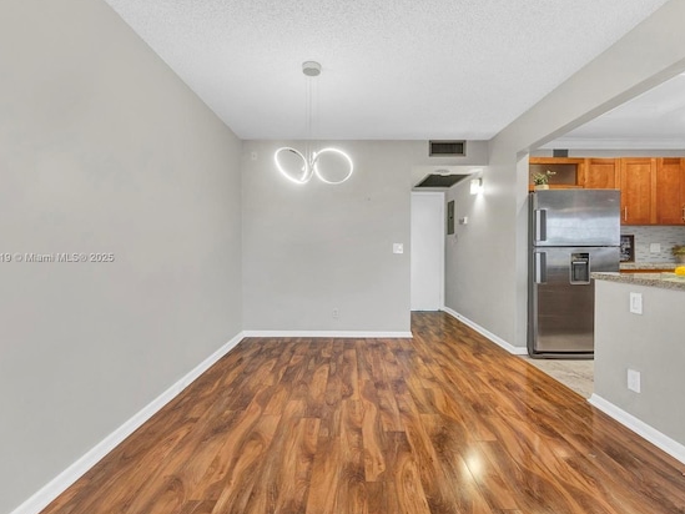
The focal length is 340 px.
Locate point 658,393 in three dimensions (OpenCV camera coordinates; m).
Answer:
(1.93, 0.83, 1.98)

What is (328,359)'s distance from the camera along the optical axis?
142 inches

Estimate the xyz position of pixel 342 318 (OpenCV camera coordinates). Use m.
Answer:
(0.01, 0.83, 4.50)

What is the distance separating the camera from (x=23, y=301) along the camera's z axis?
1.51m

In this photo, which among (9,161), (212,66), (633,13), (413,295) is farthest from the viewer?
(413,295)

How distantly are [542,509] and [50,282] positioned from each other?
8.24 ft

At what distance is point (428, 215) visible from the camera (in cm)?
648

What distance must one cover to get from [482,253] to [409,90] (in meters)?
2.60

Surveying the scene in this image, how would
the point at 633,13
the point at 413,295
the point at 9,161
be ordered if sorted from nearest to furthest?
the point at 9,161, the point at 633,13, the point at 413,295

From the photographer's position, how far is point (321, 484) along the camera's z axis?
5.50ft

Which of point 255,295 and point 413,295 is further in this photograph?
point 413,295

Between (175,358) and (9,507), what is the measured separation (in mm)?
1368

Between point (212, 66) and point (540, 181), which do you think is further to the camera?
point (540, 181)

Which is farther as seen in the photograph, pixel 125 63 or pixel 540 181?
pixel 540 181

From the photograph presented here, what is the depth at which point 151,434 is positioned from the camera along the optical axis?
2175 millimetres

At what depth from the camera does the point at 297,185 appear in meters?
4.43

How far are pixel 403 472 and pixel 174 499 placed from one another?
1.13 metres

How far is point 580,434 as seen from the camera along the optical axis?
2078mm

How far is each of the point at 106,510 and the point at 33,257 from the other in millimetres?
1189

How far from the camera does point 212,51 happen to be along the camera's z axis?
249 centimetres

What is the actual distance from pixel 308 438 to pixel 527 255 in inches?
121

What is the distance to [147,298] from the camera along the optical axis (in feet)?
7.87

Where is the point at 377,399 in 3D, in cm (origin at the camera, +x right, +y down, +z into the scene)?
(28, 112, 263)
